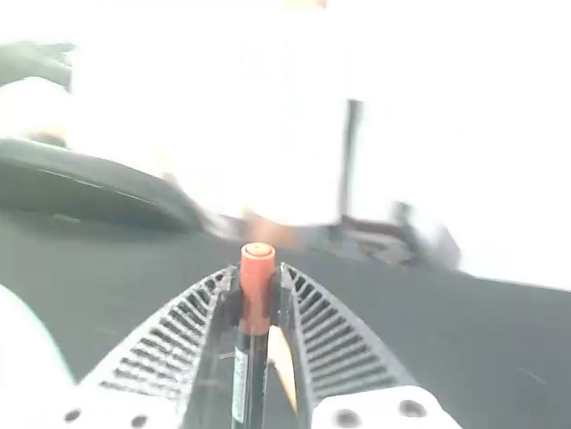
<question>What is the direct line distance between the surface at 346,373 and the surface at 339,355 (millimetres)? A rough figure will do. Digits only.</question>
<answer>5</answer>
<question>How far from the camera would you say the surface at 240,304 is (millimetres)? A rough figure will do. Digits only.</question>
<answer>124</answer>
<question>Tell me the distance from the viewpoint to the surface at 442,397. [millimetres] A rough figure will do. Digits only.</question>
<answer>382</answer>
